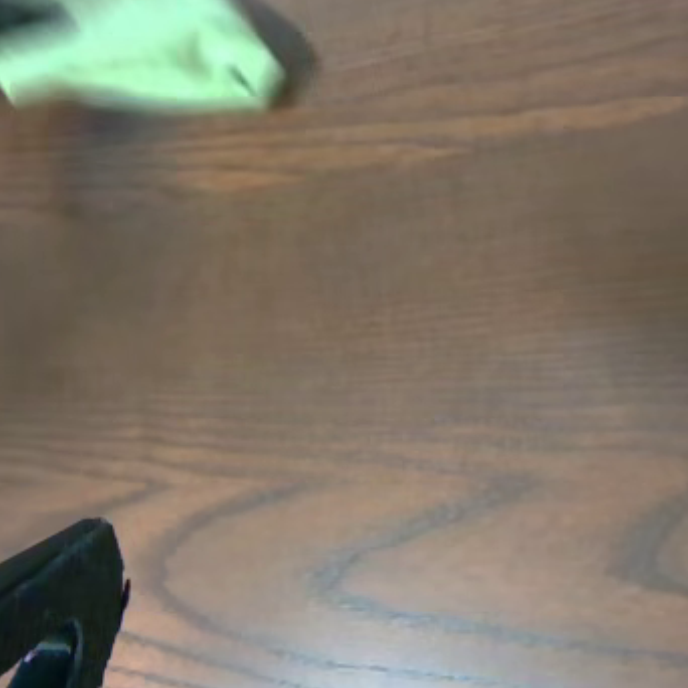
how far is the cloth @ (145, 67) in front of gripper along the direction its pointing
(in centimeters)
33.1 cm
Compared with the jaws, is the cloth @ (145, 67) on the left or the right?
Left
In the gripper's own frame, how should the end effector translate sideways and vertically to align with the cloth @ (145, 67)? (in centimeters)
16.6 cm to the left, 5.2 cm up
